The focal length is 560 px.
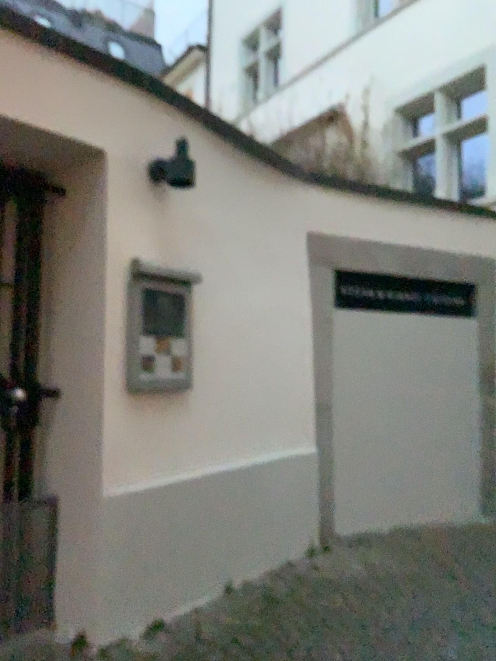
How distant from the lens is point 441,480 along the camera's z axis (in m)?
4.31

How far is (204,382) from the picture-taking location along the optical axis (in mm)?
2857

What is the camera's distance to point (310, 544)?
11.6 ft

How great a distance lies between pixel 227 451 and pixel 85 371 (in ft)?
3.07

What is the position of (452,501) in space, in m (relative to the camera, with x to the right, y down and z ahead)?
(1.59, 1.38, 4.33)

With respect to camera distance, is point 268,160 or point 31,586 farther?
point 268,160

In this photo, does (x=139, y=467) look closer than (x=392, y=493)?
Yes

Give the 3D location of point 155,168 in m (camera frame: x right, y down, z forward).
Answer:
(-0.42, -0.71, 2.56)

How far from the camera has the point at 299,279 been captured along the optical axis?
3760 millimetres

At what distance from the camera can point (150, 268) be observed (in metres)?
2.55

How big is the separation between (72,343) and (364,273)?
233cm

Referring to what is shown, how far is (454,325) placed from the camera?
4.48m

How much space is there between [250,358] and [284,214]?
105cm

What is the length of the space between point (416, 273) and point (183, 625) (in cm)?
298

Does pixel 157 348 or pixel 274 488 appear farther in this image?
pixel 274 488

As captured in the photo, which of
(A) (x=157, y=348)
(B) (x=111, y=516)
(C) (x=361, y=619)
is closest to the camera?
(B) (x=111, y=516)

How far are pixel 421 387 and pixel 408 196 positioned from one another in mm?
1508

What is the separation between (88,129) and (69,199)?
41 cm

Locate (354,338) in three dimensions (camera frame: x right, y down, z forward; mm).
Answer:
(768, 107, 4016)

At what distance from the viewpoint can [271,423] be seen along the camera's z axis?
10.9ft

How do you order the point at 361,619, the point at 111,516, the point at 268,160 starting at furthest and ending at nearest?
the point at 268,160 → the point at 361,619 → the point at 111,516

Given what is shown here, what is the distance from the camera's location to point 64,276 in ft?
8.67

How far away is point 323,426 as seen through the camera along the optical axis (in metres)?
3.78
